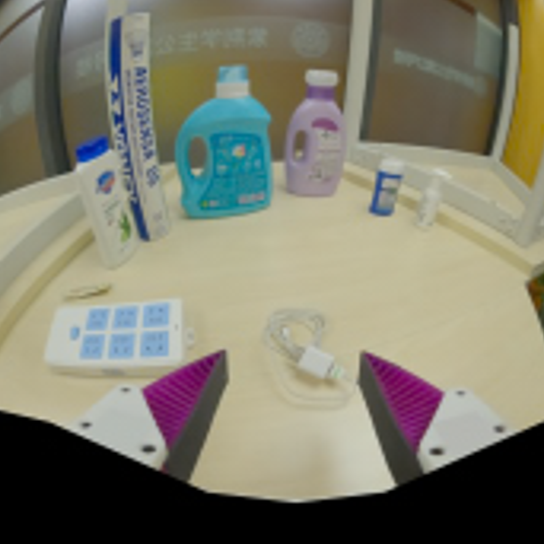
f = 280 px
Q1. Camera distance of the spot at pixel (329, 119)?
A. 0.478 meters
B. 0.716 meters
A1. A

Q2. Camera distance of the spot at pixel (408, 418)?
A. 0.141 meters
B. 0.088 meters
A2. B

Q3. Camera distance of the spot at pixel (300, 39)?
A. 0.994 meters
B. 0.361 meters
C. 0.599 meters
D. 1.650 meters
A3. C

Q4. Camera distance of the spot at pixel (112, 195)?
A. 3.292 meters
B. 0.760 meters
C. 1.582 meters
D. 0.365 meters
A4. D

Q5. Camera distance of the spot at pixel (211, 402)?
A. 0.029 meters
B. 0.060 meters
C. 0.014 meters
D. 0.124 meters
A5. D

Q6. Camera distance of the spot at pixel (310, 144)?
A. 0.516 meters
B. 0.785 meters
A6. A

